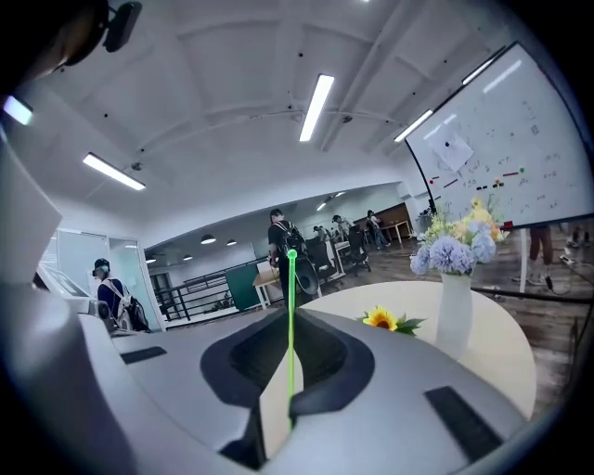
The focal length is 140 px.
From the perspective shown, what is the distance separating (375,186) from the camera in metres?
3.707

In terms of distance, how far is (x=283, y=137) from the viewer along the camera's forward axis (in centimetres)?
280.6

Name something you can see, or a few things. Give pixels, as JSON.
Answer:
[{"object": "thin green star stick", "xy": [291, 288]}]

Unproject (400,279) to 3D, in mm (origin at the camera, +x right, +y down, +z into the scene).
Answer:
(1767, 671, 1962)

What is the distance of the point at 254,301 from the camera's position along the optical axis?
9.214 ft

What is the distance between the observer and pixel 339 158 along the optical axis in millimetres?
3464

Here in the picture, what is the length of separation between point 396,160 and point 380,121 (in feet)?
6.225

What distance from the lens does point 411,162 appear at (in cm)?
322.8

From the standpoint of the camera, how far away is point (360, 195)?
4.694 meters

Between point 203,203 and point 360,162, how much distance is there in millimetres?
4283

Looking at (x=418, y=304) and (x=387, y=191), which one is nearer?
(x=418, y=304)

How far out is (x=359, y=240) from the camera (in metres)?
2.859

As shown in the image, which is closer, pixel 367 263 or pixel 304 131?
pixel 304 131

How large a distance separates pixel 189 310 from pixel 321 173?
4945 millimetres

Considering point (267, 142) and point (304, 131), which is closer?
point (304, 131)

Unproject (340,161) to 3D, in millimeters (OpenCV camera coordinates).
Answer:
(1259, -2131, 3461)

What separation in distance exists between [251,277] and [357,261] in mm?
2325

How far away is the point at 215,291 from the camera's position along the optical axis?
3.354 m
